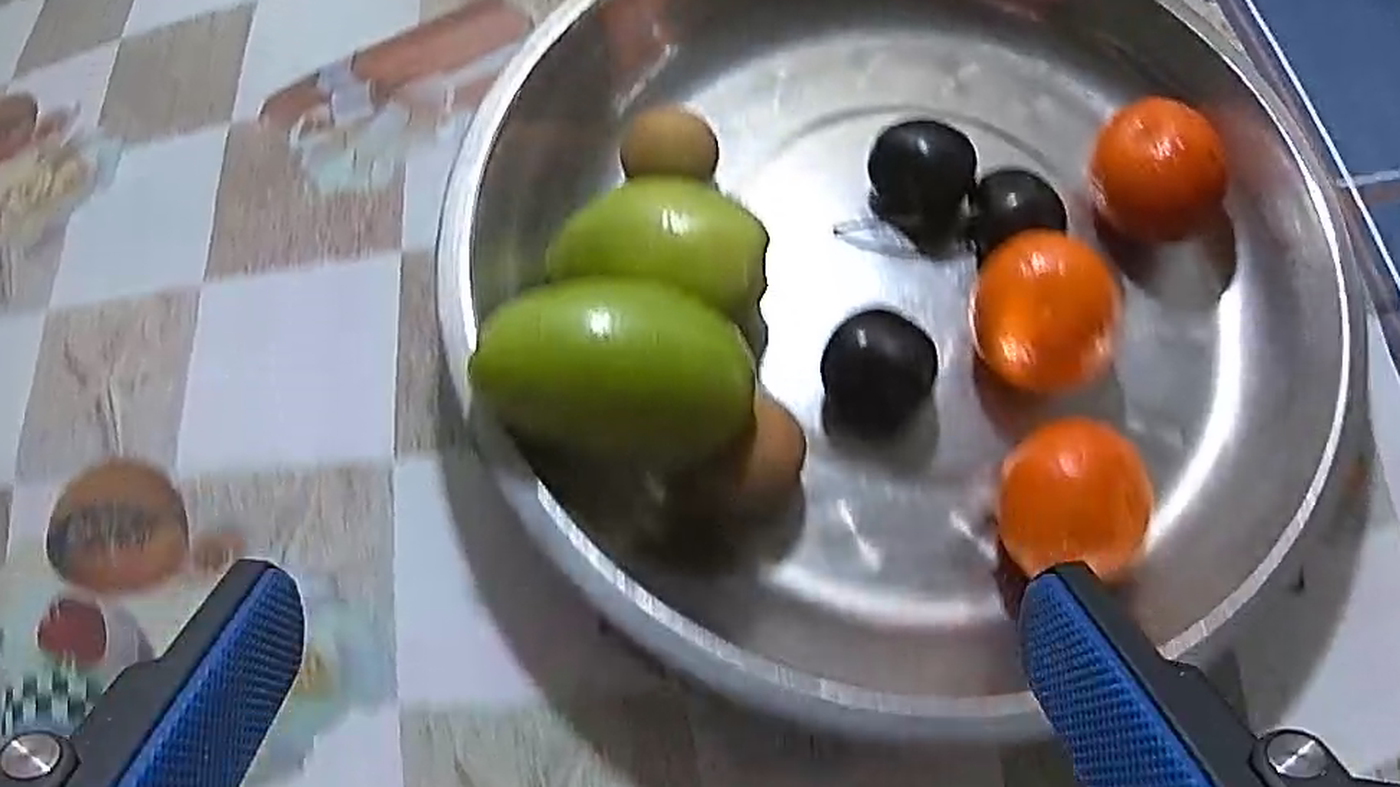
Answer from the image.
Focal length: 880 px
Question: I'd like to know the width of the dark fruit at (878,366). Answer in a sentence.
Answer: The physical width of the dark fruit at (878,366) comes out to 2.5 cm.

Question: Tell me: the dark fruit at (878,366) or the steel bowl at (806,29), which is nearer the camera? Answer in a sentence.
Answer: The nearer to the camera, of the dark fruit at (878,366) and the steel bowl at (806,29), is the dark fruit.

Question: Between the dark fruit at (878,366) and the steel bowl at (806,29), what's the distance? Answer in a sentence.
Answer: Taking depth into account, the dark fruit at (878,366) and the steel bowl at (806,29) are 12.0 cm apart.

